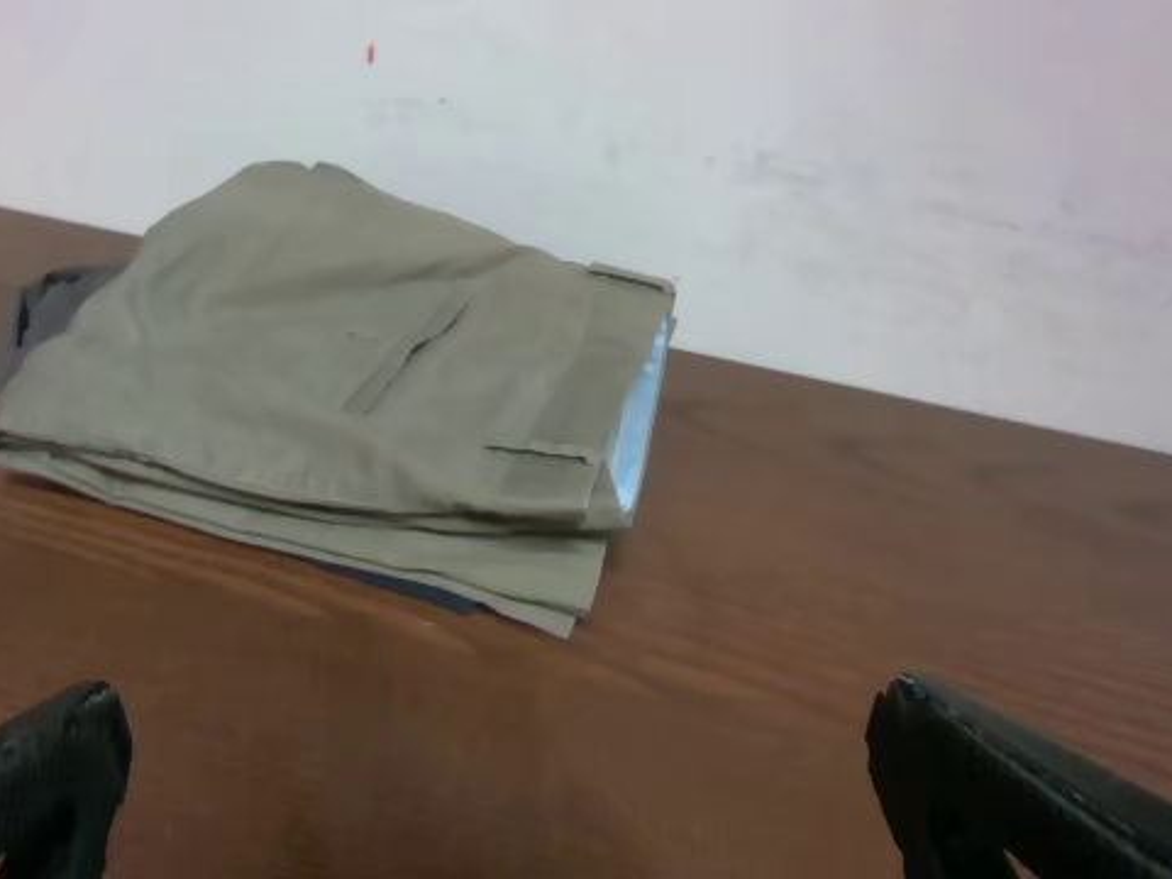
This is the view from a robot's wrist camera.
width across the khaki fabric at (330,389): 26.3 cm
